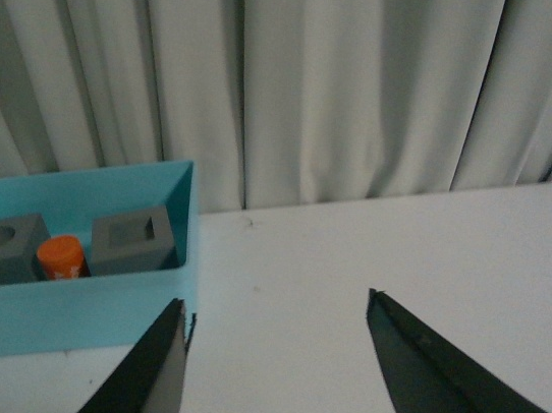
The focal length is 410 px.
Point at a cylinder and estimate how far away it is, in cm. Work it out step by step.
Position in the image: (62, 257)
Endpoints: (38, 258), (83, 255)
Span in pixels = sqrt((83 - 38)**2 + (258 - 255)**2) = 45 px
Actual span ~ 4.7 cm
Depth = focal length * actual span / span in pixels = 410 * 4.7 / 45 = 42.8 cm
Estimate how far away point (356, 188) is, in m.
0.633
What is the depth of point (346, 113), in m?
0.551
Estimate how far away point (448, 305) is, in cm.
44.9
